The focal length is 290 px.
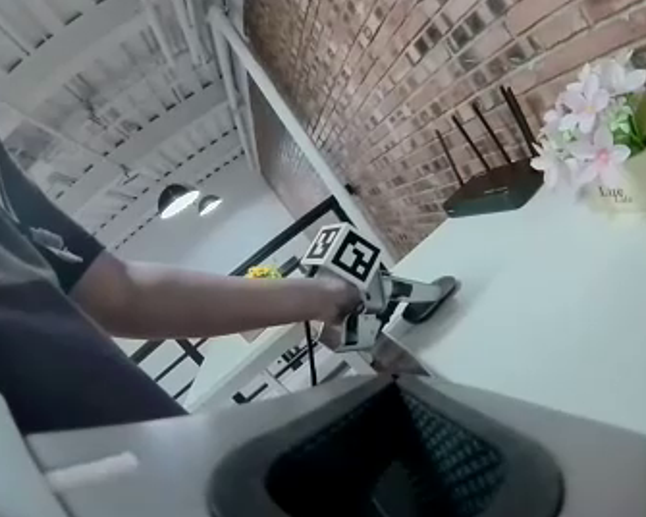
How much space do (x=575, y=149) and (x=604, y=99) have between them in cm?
6.6

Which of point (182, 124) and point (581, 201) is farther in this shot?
point (182, 124)

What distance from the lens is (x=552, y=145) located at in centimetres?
28.7

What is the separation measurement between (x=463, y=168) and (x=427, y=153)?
7.27 inches

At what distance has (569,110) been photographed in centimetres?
24.2

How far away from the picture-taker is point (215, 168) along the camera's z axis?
14.496 ft

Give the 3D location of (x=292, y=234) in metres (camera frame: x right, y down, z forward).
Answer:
(-0.220, -0.168, 2.092)

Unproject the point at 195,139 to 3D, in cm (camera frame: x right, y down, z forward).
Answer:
(-198.7, -173.2, 423.4)

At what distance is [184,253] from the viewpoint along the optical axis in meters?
4.571

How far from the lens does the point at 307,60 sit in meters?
1.393

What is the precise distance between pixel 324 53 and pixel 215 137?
362.7 cm

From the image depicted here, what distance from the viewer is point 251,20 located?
163.9cm

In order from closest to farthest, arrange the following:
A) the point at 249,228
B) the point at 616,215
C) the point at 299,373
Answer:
the point at 616,215, the point at 299,373, the point at 249,228

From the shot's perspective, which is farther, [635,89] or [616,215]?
[616,215]

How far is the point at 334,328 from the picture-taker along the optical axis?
403 millimetres

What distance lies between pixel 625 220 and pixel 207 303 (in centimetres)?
53.8

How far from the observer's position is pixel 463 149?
856 mm

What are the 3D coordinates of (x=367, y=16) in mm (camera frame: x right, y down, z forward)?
(109, -829, 808)

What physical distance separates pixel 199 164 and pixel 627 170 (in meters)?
4.916

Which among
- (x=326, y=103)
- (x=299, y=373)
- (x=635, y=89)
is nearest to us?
(x=635, y=89)

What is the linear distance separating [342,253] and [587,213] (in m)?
0.379

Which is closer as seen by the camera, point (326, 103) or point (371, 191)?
point (326, 103)

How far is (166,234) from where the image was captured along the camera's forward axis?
4.488m
